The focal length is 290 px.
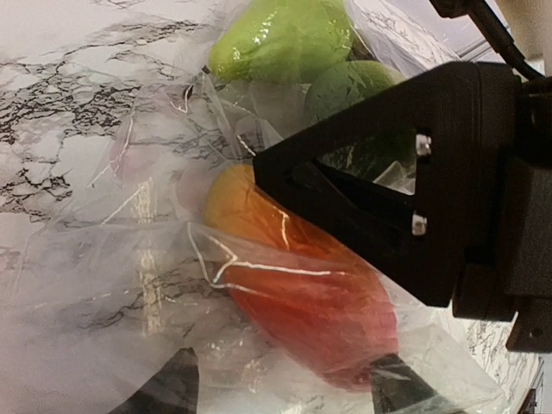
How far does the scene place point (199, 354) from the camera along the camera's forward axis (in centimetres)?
11.6

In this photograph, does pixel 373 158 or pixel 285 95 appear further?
pixel 285 95

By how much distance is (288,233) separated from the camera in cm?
11.3

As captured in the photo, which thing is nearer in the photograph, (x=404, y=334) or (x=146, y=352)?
(x=146, y=352)

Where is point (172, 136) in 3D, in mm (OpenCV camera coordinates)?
(-54, -39, 137)

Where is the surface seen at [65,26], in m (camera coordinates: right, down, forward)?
(-0.127, -0.111, 0.115)

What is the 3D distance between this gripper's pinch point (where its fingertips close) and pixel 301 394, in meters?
0.060

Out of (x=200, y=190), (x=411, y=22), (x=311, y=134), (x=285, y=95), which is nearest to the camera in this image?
(x=311, y=134)

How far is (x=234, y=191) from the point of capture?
119 mm

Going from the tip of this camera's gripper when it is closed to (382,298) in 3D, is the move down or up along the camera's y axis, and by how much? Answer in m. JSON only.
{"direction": "up", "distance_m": 0.018}

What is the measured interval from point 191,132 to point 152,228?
0.177 ft

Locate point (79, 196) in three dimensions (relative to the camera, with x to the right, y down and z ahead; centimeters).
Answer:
(-8.8, -0.7, 10.6)

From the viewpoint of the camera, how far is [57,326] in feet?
0.289

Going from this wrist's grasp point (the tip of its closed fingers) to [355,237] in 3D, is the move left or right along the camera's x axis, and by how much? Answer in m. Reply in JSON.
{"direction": "right", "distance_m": 0.023}

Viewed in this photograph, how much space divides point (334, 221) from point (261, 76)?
10.1cm

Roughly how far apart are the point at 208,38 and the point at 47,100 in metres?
0.108

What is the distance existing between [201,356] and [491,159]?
5.06 inches

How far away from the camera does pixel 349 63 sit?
0.138 metres

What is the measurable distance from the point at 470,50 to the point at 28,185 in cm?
81.8

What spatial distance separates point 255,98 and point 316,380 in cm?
16.4

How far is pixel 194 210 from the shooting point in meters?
0.133

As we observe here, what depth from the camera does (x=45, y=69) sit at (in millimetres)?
106

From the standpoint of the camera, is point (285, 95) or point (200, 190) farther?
point (285, 95)

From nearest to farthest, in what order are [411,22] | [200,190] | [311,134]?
[311,134] < [200,190] < [411,22]

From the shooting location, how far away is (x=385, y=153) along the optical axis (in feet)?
0.408

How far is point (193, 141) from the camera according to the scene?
14.2 cm

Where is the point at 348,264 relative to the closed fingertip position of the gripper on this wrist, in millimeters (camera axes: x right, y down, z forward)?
(25, -33, 18)
